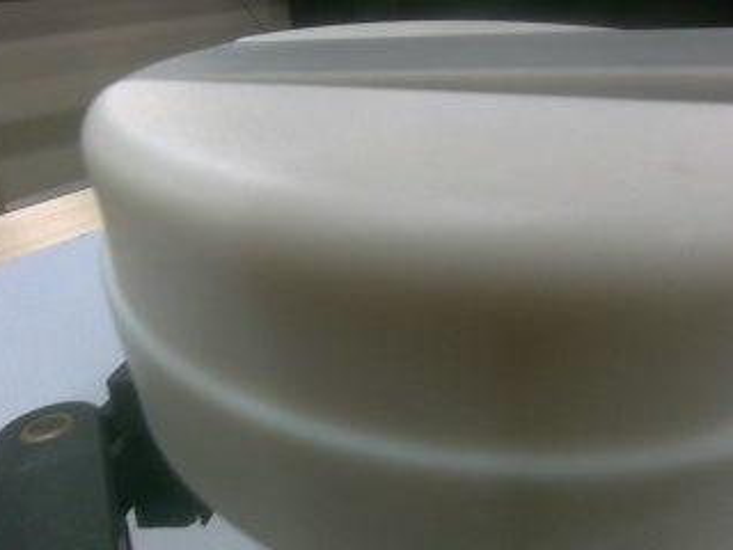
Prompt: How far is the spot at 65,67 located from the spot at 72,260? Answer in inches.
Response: 47.4 inches.

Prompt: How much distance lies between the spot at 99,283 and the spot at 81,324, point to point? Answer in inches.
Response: 1.1 inches.

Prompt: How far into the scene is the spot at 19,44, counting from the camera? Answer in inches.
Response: 43.8 inches.

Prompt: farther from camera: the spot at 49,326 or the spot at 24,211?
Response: The spot at 24,211.

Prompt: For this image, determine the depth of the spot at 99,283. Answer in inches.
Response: 8.7 inches.

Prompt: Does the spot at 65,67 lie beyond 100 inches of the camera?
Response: No.

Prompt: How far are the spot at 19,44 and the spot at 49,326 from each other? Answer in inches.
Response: 48.0 inches.

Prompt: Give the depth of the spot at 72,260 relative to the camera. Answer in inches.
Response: 9.2 inches.

